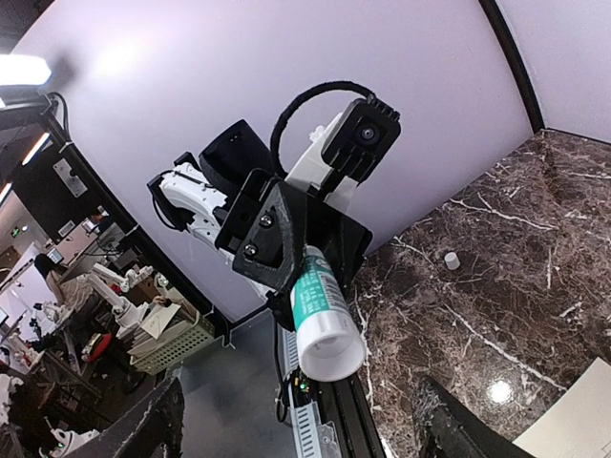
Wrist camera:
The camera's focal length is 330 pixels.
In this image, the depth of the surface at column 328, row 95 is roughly 64.0 centimetres.
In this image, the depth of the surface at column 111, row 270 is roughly 113.0 centimetres.
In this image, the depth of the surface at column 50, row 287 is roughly 289.4 centimetres.
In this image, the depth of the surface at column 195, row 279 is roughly 78.1 centimetres.
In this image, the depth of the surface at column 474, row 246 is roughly 54.6 centimetres.
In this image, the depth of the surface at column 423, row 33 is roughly 60.7 centimetres.
